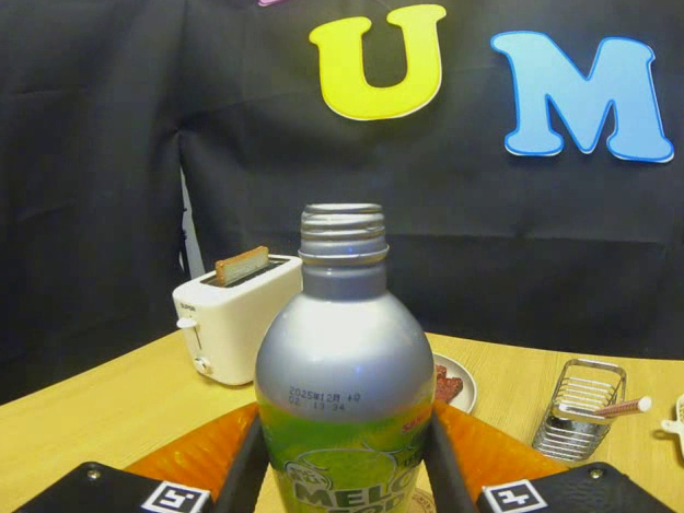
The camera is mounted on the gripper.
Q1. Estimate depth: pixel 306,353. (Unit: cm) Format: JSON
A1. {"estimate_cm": 9.7}

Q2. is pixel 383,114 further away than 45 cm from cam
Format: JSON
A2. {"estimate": true}

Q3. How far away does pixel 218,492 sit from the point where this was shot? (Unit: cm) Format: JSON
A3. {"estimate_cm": 7.3}

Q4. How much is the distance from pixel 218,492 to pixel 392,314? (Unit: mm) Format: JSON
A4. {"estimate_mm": 80}

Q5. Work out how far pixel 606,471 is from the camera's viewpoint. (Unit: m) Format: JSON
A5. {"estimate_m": 0.061}

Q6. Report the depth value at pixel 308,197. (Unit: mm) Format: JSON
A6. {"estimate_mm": 756}

